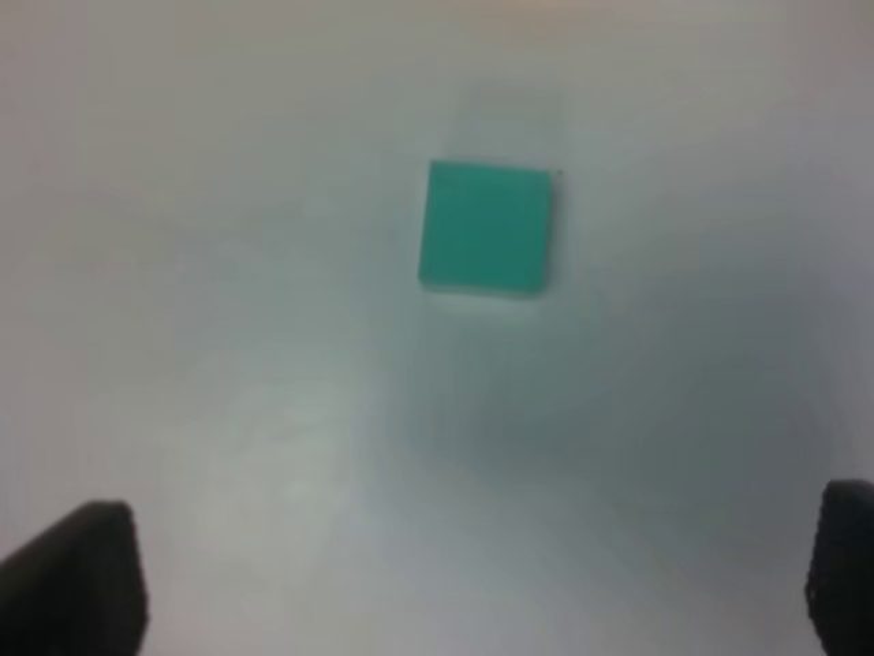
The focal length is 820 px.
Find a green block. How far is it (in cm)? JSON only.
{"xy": [486, 212], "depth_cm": 27.3}
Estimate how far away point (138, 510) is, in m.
0.302
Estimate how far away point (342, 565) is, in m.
0.297
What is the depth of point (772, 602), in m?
0.287
